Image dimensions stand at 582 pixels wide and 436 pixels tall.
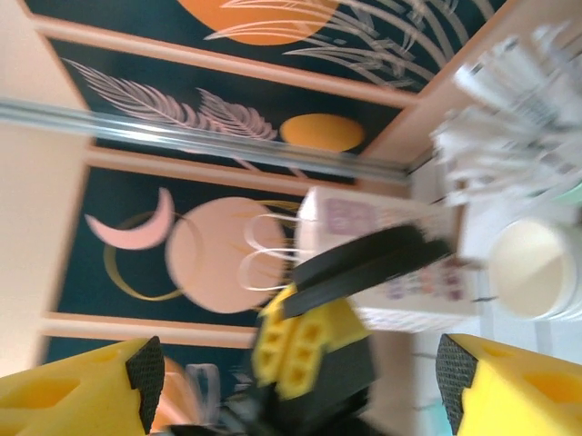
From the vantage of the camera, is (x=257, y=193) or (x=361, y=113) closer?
(x=361, y=113)

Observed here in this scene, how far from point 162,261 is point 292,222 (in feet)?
0.974

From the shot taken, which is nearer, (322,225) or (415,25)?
(415,25)

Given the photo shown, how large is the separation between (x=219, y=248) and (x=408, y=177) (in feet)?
1.597

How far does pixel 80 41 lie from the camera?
55.9cm

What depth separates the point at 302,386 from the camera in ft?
0.614

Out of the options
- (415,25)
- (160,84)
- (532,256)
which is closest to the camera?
(532,256)

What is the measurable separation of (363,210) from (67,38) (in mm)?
546

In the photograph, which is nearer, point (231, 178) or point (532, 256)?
point (532, 256)

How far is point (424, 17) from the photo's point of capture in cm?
46.7

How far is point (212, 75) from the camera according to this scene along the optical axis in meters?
0.618

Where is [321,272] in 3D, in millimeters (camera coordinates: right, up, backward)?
(13, -22, -152)

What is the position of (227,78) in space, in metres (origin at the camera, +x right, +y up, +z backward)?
(-0.109, 0.248, -0.620)

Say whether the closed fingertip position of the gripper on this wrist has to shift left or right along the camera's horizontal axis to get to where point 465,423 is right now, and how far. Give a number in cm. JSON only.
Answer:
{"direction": "right", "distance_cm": 3.7}

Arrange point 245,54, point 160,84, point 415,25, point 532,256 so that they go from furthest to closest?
point 160,84 > point 245,54 > point 415,25 > point 532,256

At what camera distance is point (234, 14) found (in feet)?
1.601

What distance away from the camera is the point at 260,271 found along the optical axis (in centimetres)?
79.2

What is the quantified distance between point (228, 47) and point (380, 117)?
31.7cm

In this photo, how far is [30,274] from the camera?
705 mm

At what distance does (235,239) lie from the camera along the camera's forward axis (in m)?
0.798

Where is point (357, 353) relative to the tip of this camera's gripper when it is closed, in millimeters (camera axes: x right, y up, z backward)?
(35, -38, -103)

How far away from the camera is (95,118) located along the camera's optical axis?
2.522ft

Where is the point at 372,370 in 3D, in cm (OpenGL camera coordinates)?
(4.8, -8.7, -20.9)

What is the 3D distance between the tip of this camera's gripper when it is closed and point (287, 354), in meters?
0.114

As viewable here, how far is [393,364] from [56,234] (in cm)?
75.4

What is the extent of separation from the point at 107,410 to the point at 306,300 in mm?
99

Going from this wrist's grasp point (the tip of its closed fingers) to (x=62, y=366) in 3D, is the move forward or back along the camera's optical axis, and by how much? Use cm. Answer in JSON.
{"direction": "back", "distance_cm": 2.0}
